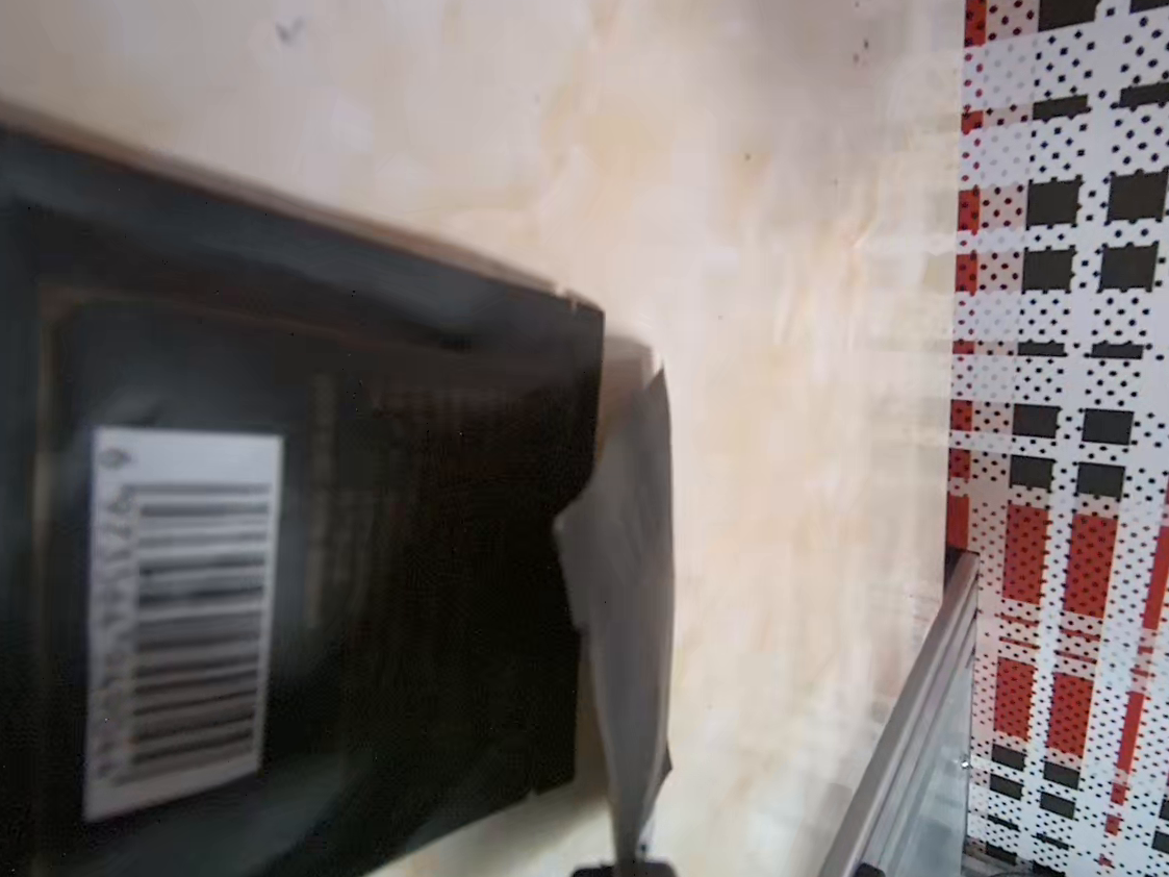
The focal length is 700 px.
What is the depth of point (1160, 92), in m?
0.300
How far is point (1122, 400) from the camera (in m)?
0.362
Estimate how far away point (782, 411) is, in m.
0.185
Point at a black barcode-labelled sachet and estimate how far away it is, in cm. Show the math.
Position in the image: (185, 492)
Opposite edges: (176, 798), (188, 431)
Size in the image = √((188 − 176)² + (798 − 431)²) = 367 px
True size ≈ 3.6 cm
Distance = focal length × true size ÷ size in the image = 700 × 3.6 ÷ 367 = 6.9 cm
